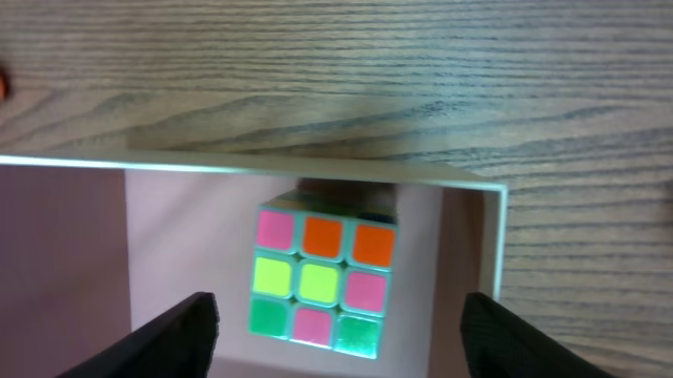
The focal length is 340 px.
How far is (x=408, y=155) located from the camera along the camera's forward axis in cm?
18.1

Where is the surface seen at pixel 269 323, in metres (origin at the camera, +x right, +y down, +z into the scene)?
(-0.022, 0.048, 0.119)

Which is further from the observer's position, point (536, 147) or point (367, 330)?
point (536, 147)

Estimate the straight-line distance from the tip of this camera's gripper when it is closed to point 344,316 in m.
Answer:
0.023

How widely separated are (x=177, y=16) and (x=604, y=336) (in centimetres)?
28.9

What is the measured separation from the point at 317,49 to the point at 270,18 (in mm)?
31

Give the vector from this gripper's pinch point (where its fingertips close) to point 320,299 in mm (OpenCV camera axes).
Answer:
(-4, 3, 21)

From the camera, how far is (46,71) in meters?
0.210

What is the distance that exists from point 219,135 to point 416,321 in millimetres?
153

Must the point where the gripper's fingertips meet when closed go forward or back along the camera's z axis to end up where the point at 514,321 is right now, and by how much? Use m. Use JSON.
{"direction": "back", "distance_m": 0.022}

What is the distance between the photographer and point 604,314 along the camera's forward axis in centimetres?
17.4

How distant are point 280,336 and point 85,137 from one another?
0.603 ft

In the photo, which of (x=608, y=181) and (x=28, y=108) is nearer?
(x=608, y=181)

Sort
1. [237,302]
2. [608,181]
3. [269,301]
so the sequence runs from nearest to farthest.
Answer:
[269,301] → [608,181] → [237,302]

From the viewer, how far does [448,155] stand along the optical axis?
0.581 feet

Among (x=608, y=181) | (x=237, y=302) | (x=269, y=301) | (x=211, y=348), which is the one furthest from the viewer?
(x=237, y=302)

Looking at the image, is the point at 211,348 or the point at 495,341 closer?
the point at 495,341

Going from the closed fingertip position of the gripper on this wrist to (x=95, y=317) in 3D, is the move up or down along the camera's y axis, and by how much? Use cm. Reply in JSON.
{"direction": "down", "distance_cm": 3.5}

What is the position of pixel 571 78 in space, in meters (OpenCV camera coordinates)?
(0.116, -0.053, 0.164)

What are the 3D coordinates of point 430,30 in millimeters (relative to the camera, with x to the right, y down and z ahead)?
(49, -79, 172)

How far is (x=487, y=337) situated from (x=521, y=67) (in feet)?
0.463

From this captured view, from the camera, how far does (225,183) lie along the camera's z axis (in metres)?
0.197

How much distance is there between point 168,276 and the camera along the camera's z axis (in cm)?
21.1

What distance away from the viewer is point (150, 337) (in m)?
0.067

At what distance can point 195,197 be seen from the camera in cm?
20.2

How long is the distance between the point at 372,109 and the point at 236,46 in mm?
84

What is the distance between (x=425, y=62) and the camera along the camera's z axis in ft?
0.570
